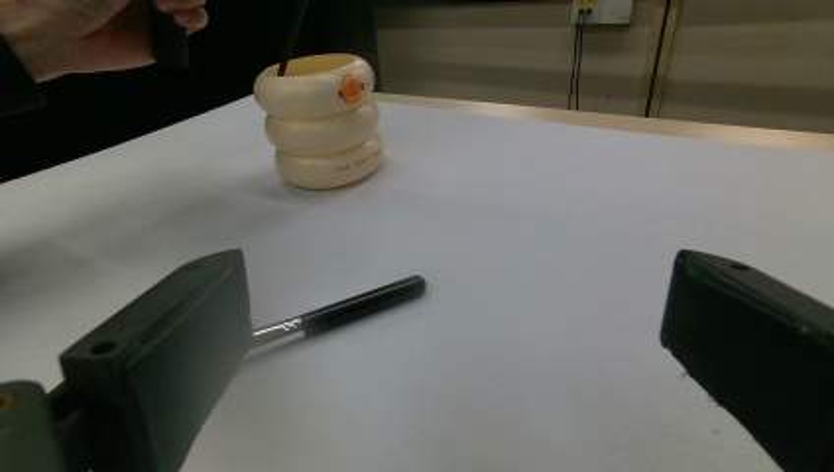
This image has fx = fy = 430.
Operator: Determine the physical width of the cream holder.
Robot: 0.098 meters
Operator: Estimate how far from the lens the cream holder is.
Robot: 0.346 meters
